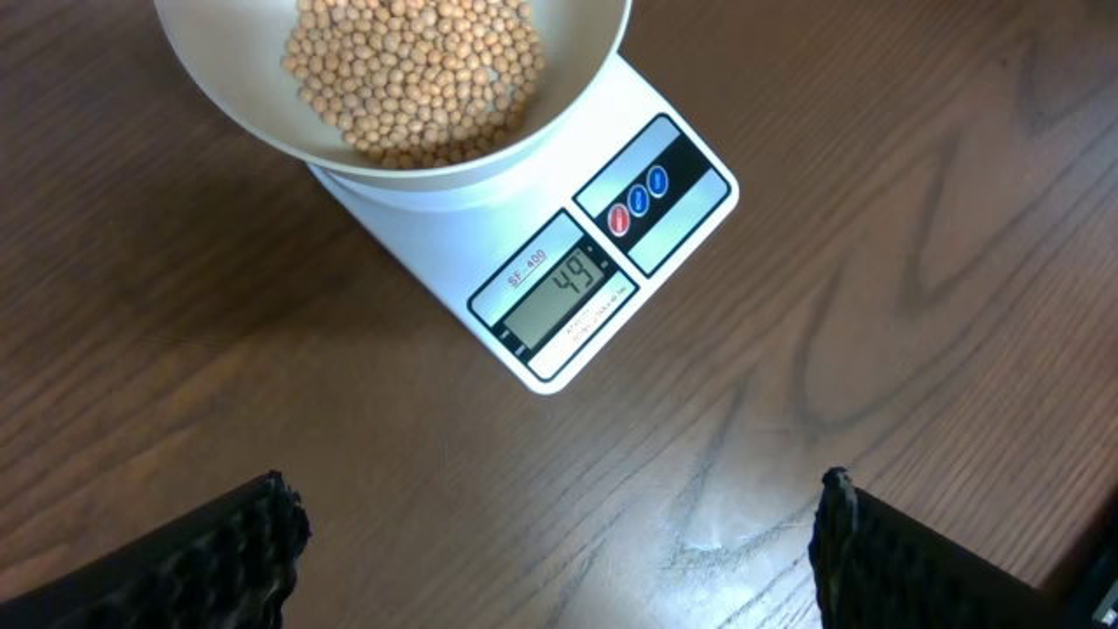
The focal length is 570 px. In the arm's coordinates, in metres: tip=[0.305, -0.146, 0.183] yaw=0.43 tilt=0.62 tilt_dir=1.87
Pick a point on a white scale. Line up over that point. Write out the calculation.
White scale: at (565, 236)
Where the gripper would land: (524, 443)
Gap right in the image ≈ 0.017 m
Gap up in the image ≈ 0.099 m
Image right, in the arm's axes = (cos(yaw), sin(yaw)) = (cos(0.43), sin(0.43)) = (0.909, 0.417)
Image up, in the arm's axes = (-sin(yaw), cos(yaw)) = (-0.417, 0.909)
Move = gap right × image right + gap up × image up = 0.017 × (0.909, 0.417) + 0.099 × (-0.417, 0.909) = (-0.026, 0.097) m
New position = tip + move = (0.305, -0.146) + (-0.026, 0.097) = (0.279, -0.049) m
Length of the move = √((-0.026)² + 0.097²) = 0.100 m
Lined up to begin with (within 0.02 m)? 0.100 ≥ 0.02, so no
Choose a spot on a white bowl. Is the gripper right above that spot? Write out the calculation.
White bowl: at (227, 34)
Where the gripper would land: (524, 443)
Gap right in the image ≈ -0.121 m
Gap up in the image ≈ 0.159 m
Image right, in the arm's axes = (cos(yaw), sin(yaw)) = (cos(0.43), sin(0.43)) = (0.909, 0.417)
Image up, in the arm's axes = (-sin(yaw), cos(yaw)) = (-0.417, 0.909)
Move = gap right × image right + gap up × image up = -0.121 × (0.909, 0.417) + 0.159 × (-0.417, 0.909) = (-0.176, 0.094) m
New position = tip + move = (0.305, -0.146) + (-0.176, 0.094) = (0.129, -0.052) m
Length of the move = √((-0.176)² + 0.094²) = 0.200 m
Lined up (within 0.02 m)? 0.200 ≥ 0.02, so no
